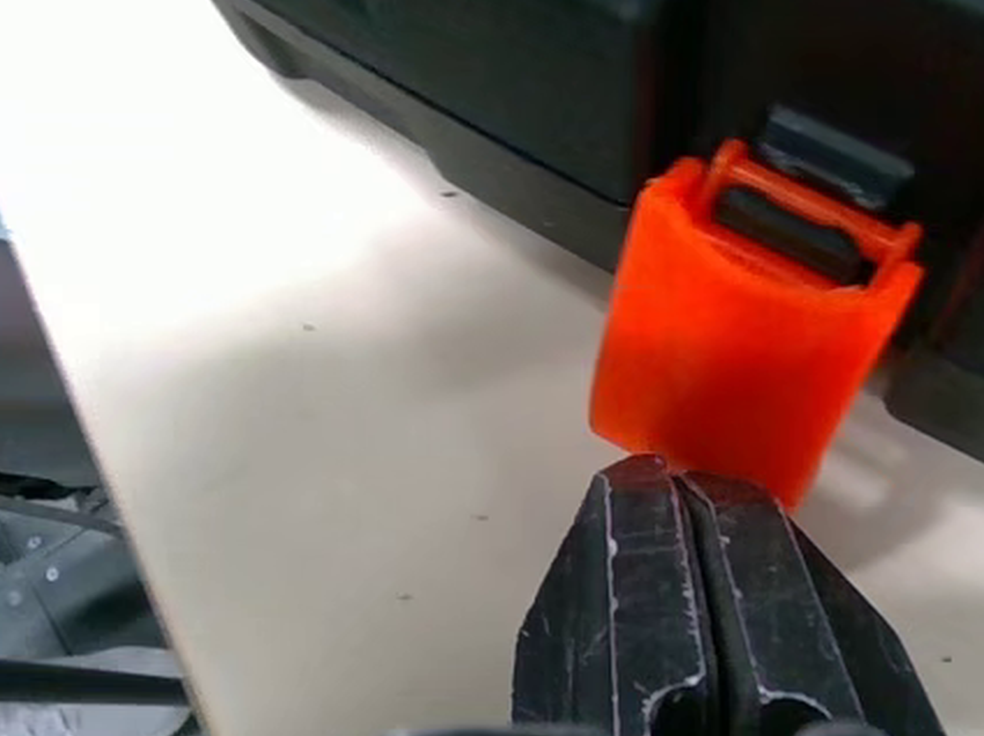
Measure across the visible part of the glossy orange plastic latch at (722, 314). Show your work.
Real span ≈ 2.8 cm
Endpoints: (620, 266), (863, 381)
Span in the image = √((863 − 620)² + (381 − 266)²) = 269 px
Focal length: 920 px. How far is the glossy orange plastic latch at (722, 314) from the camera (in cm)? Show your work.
Depth = focal length × real span / span in the image = 920 × 2.8 / 269 = 9.6 cm
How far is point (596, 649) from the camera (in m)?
0.068
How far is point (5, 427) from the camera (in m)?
0.325
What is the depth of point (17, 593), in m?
0.865
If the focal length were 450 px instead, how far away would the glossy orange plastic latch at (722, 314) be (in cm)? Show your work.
Depth = focal length × real span / span in the image = 450 × 2.8 / 269 = 4.7 cm
